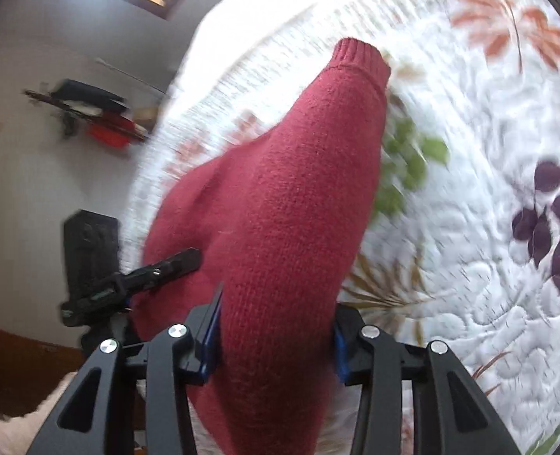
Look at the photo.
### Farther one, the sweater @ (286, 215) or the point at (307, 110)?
I'd go with the point at (307, 110).

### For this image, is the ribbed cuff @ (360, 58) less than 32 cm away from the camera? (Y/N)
Y.

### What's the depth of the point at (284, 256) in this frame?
It's 9.1 cm away.

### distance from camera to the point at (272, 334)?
8.3 cm, roughly.

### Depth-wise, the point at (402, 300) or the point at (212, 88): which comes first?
The point at (402, 300) is in front.

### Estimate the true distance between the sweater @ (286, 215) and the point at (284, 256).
Roughly 1.7 cm in a straight line.

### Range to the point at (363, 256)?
Close to 16.1 cm.

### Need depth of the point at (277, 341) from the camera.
Roughly 8.2 cm.

